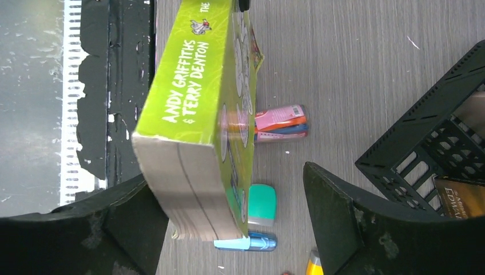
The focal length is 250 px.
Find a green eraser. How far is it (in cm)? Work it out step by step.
Pixel: (261, 203)
Edges: (261, 224), (262, 184)
Size in the image = √((262 - 261)² + (224 - 184)²) = 40 px
Real size ≈ 5.3 cm
Distance from the camera = focal length · real size / size in the image = 250 · 5.3 / 40 = 33.1 cm
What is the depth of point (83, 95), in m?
0.357
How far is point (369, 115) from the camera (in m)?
0.352
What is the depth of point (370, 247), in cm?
7.3
